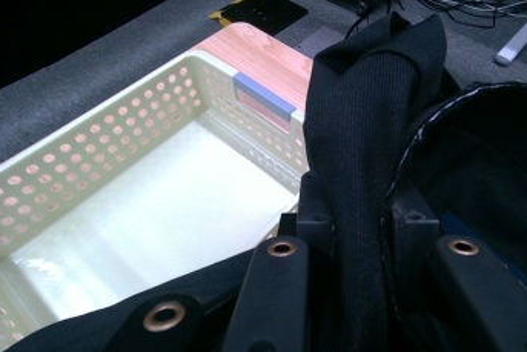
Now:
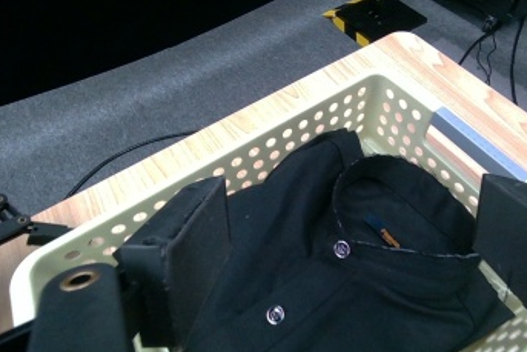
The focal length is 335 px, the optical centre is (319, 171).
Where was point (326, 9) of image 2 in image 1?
[212, 12]
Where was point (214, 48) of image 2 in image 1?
[99, 63]
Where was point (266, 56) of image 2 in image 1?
[157, 63]
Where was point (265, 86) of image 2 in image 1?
hidden
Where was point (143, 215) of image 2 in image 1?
out of view
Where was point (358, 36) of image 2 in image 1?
hidden
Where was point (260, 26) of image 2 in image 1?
[146, 35]
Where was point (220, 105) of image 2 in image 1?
hidden
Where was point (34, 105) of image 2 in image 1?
out of view
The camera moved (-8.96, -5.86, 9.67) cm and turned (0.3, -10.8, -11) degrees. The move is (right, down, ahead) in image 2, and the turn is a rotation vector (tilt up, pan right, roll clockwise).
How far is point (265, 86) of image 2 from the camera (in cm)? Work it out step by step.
Same point in image 1: hidden, so can't triangulate
Depth ≈ 129.8 cm
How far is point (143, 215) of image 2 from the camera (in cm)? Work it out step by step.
Same point in image 1: out of view, so can't triangulate
Depth ≈ 22.6 cm
